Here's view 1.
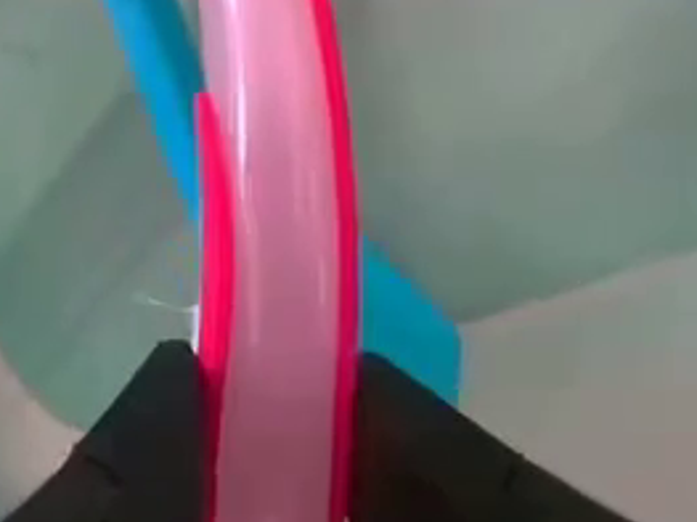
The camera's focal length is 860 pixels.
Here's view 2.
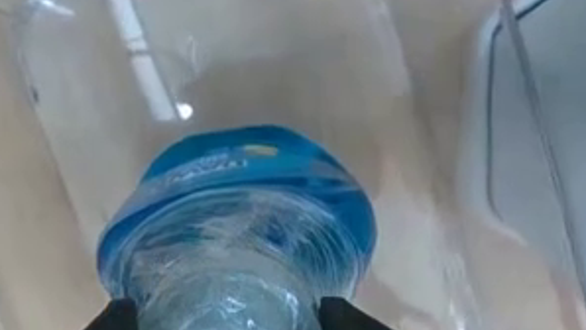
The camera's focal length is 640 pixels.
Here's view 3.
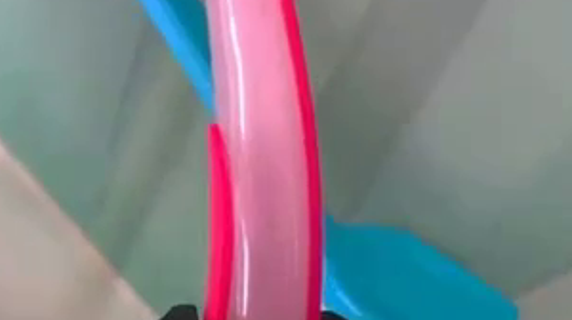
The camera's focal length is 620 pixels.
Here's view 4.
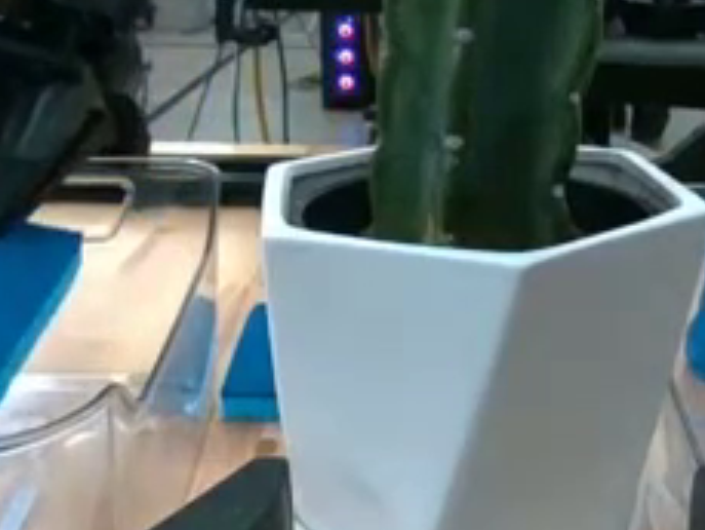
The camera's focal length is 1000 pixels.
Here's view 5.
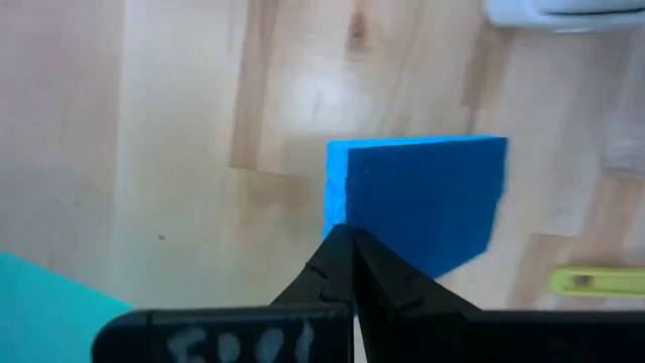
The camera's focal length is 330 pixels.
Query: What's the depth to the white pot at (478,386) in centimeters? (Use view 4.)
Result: 27
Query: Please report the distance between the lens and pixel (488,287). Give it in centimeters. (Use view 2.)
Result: 28
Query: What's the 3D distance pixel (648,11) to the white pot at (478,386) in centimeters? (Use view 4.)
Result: 95
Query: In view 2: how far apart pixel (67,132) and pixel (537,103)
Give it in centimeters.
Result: 17
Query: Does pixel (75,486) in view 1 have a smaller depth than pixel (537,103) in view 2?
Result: Yes
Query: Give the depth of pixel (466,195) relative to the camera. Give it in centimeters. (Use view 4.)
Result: 28
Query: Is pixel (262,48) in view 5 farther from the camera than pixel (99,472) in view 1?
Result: Yes
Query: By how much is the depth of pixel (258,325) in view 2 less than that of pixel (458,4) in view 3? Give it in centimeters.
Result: 5
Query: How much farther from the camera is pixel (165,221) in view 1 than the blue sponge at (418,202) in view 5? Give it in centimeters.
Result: 5
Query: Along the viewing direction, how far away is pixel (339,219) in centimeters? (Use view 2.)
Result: 15
